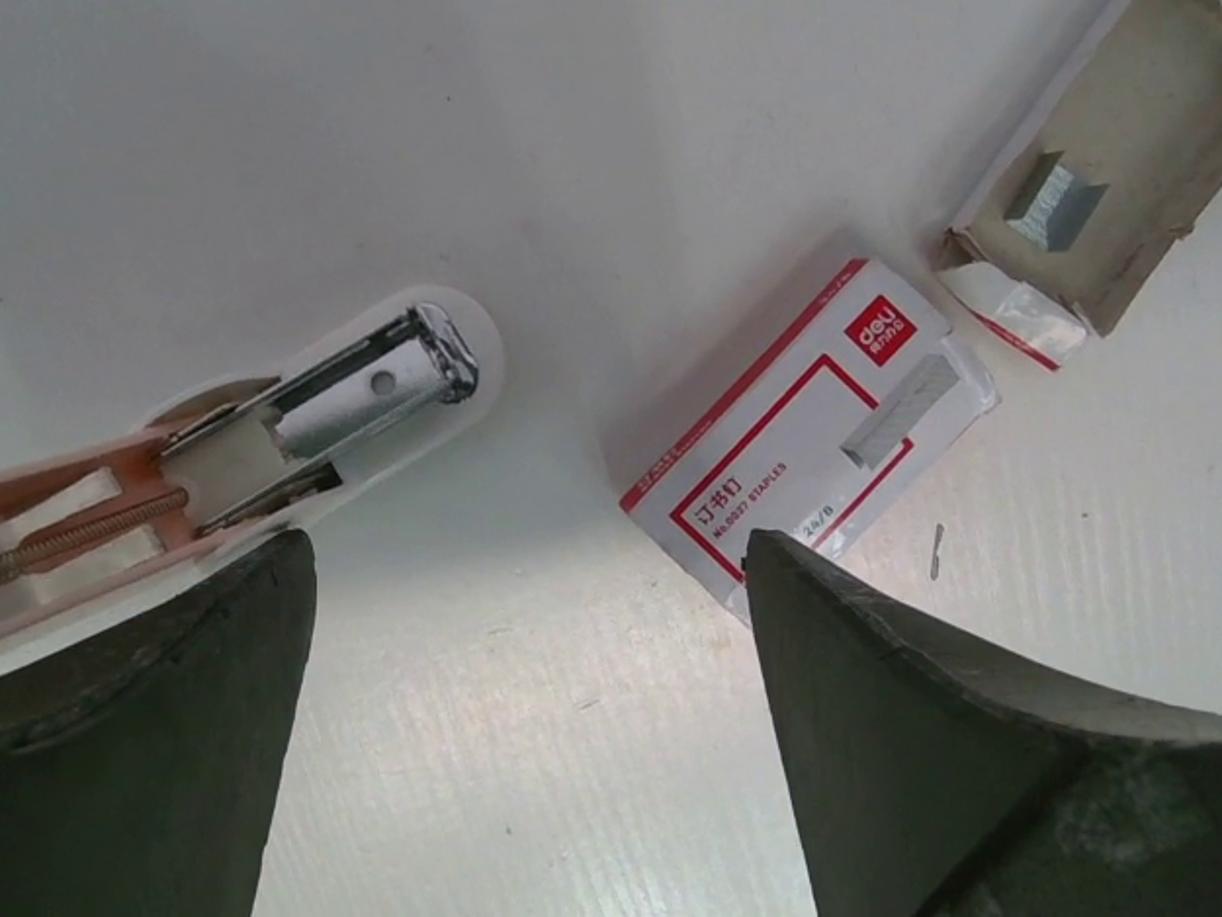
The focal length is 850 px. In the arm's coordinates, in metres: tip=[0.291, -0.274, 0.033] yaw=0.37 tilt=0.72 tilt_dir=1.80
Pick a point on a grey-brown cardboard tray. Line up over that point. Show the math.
Grey-brown cardboard tray: pixel (1164, 126)
Going straight down, the gripper lands at: (517, 519)
Error right in the picture ~ 0.130 m
Error up in the picture ~ 0.078 m
Picture right, in the arm's axes = (cos(yaw), sin(yaw)) = (cos(0.37), sin(0.37)) = (0.932, 0.362)
Picture up, in the arm's axes = (-sin(yaw), cos(yaw)) = (-0.362, 0.932)
Move = error right * picture right + error up * picture up = 0.130 * (0.932, 0.362) + 0.078 * (-0.362, 0.932) = (0.093, 0.120) m
Target = tip + move = (0.291, -0.274) + (0.093, 0.120) = (0.384, -0.154) m
Distance to move = sqrt(0.093**2 + 0.120**2) = 0.152 m
Lined up before the move (within 0.02 m)? 0.152 >= 0.02, so no
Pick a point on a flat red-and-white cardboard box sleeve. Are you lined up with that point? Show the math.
Flat red-and-white cardboard box sleeve: pixel (812, 440)
Going straight down, the gripper lands at: (517, 519)
Error right in the picture ~ 0.054 m
Error up in the picture ~ 0.019 m
Picture right, in the arm's axes = (cos(yaw), sin(yaw)) = (cos(0.37), sin(0.37)) = (0.932, 0.362)
Picture up, in the arm's axes = (-sin(yaw), cos(yaw)) = (-0.362, 0.932)
Move = error right * picture right + error up * picture up = 0.054 * (0.932, 0.362) + 0.019 * (-0.362, 0.932) = (0.043, 0.037) m
Target = tip + move = (0.291, -0.274) + (0.043, 0.037) = (0.334, -0.237) m
Distance to move = sqrt(0.043**2 + 0.037**2) = 0.057 m
Lined up (within 0.02 m)? 0.057 >= 0.02, so no
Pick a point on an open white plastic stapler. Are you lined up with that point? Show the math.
Open white plastic stapler: pixel (98, 507)
Going straight down, the gripper lands at: (517, 519)
Error right in the picture ~ -0.072 m
Error up in the picture ~ 0.011 m
Picture right, in the arm's axes = (cos(yaw), sin(yaw)) = (cos(0.37), sin(0.37)) = (0.932, 0.362)
Picture up, in the arm's axes = (-sin(yaw), cos(yaw)) = (-0.362, 0.932)
Move = error right * picture right + error up * picture up = -0.072 * (0.932, 0.362) + 0.011 * (-0.362, 0.932) = (-0.071, -0.016) m
Target = tip + move = (0.291, -0.274) + (-0.071, -0.016) = (0.220, -0.290) m
Distance to move = sqrt((-0.071)**2 + (-0.016)**2) = 0.073 m
Lined up (within 0.02 m)? 0.073 >= 0.02, so no
